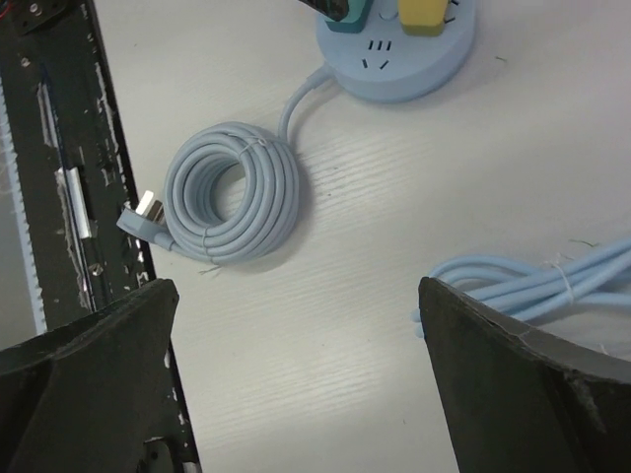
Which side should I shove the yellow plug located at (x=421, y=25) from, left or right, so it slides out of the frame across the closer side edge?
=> Left.
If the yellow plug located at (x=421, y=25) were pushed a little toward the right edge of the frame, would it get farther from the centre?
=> Yes.
